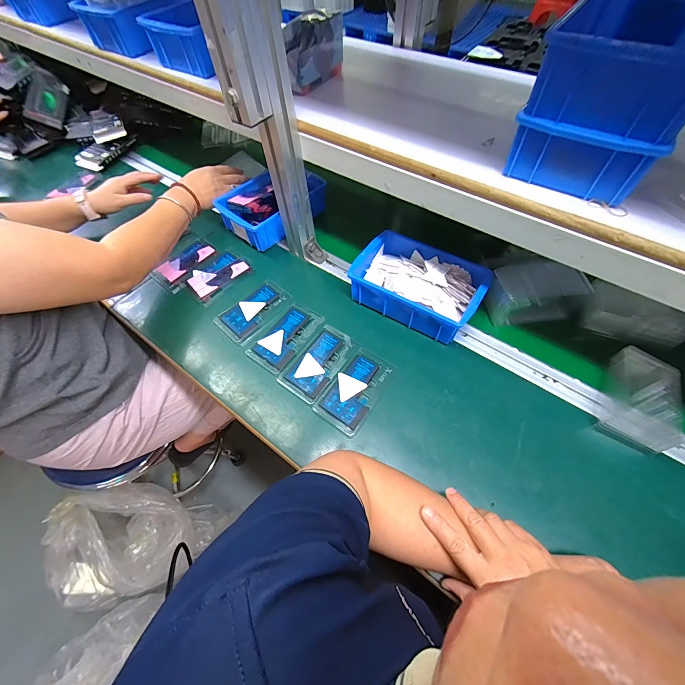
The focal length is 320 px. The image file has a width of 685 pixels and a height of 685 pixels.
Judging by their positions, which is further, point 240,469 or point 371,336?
point 240,469

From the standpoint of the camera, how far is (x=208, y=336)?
542 mm

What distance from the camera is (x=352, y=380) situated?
480 mm

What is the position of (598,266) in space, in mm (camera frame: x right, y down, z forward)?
(270, -81, 340)

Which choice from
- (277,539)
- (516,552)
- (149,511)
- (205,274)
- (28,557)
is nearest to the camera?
(277,539)

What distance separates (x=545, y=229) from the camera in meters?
0.349

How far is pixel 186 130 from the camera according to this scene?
87.7cm

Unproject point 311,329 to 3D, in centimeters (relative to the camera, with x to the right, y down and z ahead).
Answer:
(-5.0, -2.1, 53.2)

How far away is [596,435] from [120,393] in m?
0.767

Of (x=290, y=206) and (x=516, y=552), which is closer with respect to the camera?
(x=516, y=552)

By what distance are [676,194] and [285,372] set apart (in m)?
0.496

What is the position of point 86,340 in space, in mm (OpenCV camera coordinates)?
(-426, -4, 536)

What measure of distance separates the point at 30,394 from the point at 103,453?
18.5cm

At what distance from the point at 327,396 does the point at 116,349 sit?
0.413 m

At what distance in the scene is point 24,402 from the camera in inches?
18.97

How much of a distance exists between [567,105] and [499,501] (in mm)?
420

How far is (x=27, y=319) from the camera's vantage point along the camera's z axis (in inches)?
17.99

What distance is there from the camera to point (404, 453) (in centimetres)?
43.3

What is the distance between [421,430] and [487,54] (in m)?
0.714

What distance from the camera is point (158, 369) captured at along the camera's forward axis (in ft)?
2.152

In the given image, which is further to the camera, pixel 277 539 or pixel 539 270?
pixel 539 270

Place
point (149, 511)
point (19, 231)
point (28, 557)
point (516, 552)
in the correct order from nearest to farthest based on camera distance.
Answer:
1. point (516, 552)
2. point (19, 231)
3. point (149, 511)
4. point (28, 557)

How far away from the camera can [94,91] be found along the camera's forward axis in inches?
35.76
